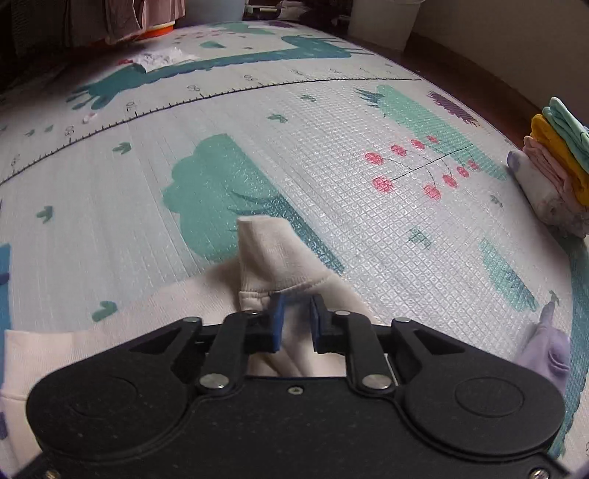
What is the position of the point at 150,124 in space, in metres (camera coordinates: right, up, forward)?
(-0.172, 0.135, 0.271)

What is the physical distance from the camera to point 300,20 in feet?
3.009

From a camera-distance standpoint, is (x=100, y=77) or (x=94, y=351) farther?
(x=100, y=77)

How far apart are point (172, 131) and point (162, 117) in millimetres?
44

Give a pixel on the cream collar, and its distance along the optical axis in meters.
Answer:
(265,254), 0.146 meters

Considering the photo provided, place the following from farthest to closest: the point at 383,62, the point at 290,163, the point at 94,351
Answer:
the point at 383,62 → the point at 290,163 → the point at 94,351

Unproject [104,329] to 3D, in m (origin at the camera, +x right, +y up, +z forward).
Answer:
(-0.119, -0.056, 0.133)

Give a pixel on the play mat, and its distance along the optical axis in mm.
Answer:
(331,166), 257 mm

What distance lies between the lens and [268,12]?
2.784ft

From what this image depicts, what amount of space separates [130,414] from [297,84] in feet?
1.468

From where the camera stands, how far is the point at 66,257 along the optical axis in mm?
155

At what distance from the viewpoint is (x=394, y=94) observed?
43.3cm

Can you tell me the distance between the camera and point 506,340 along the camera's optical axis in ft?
0.536

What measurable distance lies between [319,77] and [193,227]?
37.9 cm

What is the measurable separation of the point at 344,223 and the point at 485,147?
0.374 metres

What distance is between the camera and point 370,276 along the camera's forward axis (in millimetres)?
186

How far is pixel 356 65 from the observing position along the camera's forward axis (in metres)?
0.526

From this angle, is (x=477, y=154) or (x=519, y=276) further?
(x=477, y=154)

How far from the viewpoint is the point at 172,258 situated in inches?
6.77
